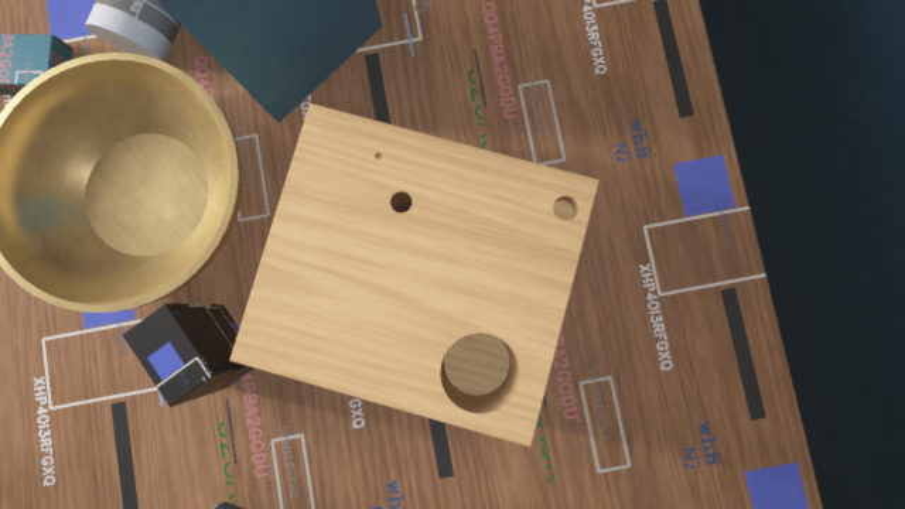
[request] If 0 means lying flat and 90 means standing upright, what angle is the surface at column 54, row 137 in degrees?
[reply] 46 deg
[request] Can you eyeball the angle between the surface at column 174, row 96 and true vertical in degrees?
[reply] 40 deg
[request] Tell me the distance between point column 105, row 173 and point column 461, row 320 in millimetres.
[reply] 281 mm
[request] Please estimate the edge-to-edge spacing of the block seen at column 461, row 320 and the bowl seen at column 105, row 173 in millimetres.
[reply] 34 mm
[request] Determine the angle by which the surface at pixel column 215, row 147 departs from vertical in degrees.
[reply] 49 deg
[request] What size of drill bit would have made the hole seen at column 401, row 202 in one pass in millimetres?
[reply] 13 mm
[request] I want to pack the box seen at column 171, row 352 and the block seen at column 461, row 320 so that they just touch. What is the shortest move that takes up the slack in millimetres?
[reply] 10 mm
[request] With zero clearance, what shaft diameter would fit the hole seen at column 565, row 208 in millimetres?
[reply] 15 mm
